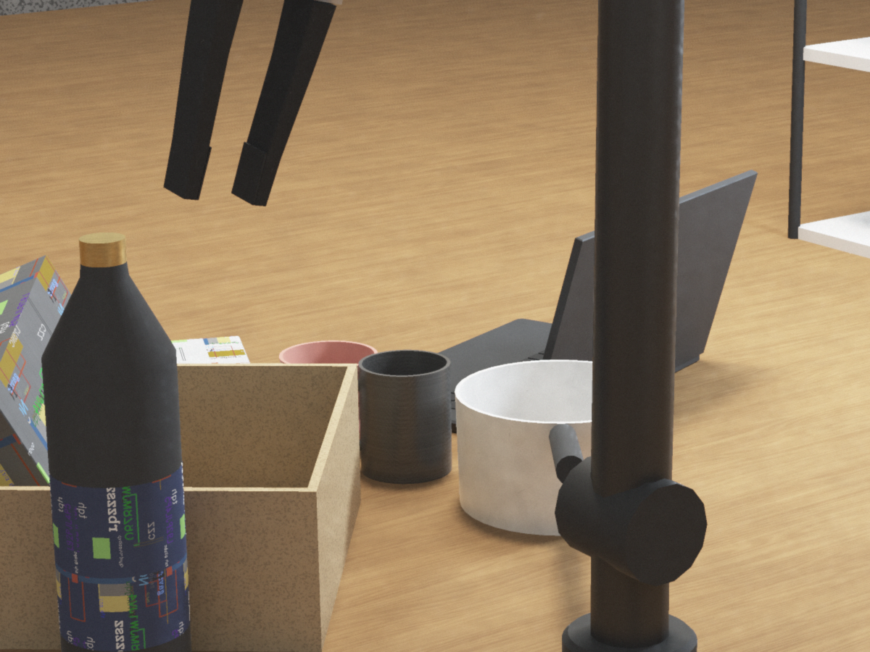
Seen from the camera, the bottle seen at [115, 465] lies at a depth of 144 centimetres.
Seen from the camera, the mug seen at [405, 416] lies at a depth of 187 centimetres.
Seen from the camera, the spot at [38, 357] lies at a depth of 165 centimetres.
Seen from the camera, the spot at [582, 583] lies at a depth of 167 centimetres.
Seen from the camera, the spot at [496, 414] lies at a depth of 189 centimetres.
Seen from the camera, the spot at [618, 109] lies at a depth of 138 centimetres.
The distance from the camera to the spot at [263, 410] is 183 centimetres.
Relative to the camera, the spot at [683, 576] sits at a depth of 169 centimetres.
